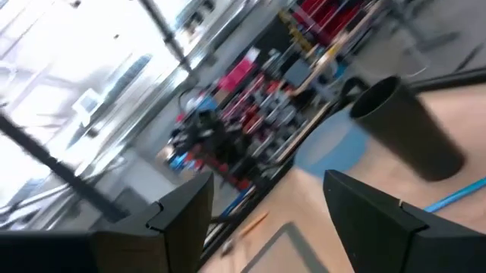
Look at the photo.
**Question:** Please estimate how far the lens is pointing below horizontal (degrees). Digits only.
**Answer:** 7

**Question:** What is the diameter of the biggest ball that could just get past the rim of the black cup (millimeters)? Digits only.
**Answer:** 72

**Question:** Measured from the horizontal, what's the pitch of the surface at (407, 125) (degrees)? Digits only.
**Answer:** 86

